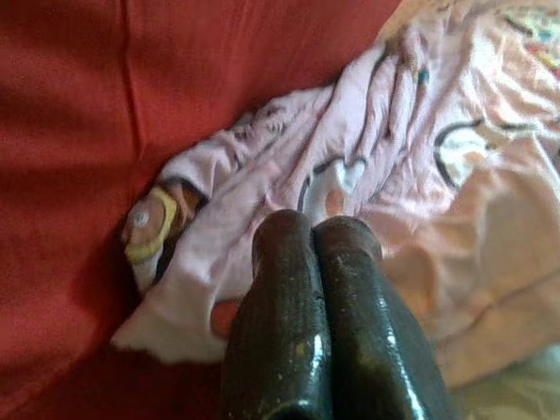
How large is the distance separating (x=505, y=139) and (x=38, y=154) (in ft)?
1.717

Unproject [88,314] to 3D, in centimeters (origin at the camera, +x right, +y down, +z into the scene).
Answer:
(-15.1, 8.2, 29.8)

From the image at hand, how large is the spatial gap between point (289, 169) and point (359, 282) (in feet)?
1.043

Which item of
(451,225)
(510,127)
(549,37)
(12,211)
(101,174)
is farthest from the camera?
(549,37)

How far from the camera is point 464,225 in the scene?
299mm

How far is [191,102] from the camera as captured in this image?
0.958 feet

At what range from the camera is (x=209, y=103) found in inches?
12.67

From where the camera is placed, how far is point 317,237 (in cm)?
8.6

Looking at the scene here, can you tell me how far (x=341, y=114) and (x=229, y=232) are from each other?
20.4 centimetres

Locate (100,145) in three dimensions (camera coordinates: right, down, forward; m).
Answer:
(-0.105, -0.038, 0.220)

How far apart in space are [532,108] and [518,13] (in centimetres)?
39.1

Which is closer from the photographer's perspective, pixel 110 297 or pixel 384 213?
pixel 110 297

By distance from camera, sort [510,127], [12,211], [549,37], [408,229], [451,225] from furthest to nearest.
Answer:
[549,37] > [510,127] > [408,229] > [451,225] > [12,211]

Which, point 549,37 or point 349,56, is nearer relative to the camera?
point 349,56

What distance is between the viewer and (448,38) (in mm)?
701

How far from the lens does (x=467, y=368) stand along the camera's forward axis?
1.004 feet

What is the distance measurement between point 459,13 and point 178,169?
2.418ft

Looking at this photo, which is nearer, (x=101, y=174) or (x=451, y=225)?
(x=101, y=174)

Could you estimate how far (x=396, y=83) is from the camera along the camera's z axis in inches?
21.60

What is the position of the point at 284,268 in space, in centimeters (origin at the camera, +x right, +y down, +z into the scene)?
(0.1, 1.0, 6.7)

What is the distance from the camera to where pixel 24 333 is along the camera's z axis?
244mm

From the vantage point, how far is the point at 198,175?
33.9 cm

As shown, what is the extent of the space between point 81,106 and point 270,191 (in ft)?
0.640
